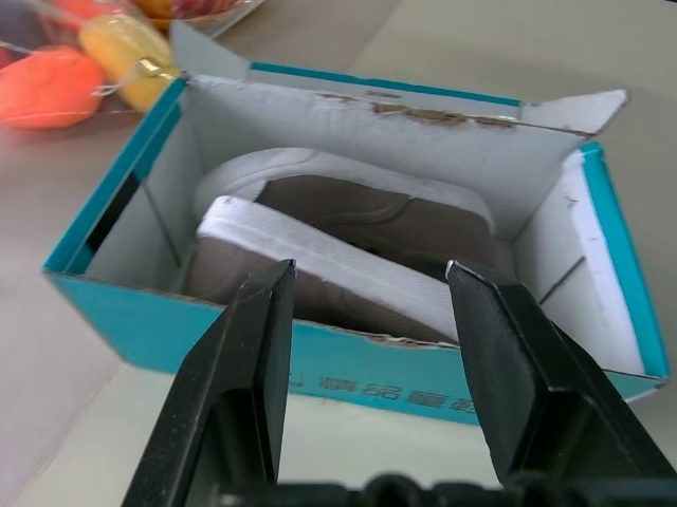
**Question:** What's the distance to the surface at (x=109, y=90) from the camera position? Reply in plain English.
**Answer:** Close to 0.274 meters.

**Question:** From this vantage point, how far off is the surface at (x=271, y=320)? Reply in plain English.
**Answer:** Roughly 0.072 meters.

**Question:** The surface at (x=117, y=42) — depth? Reply in plain English.
**Answer:** The depth is 0.271 meters.

**Question:** What depth would a depth sensor at the camera report for the surface at (x=549, y=304)? Reply in plain English.
**Answer:** Roughly 0.195 meters.

**Question:** Quick one: the surface at (x=288, y=257) or the surface at (x=556, y=198), which is farther out from the camera? Reply in plain English.
**Answer:** That would be the surface at (x=556, y=198).

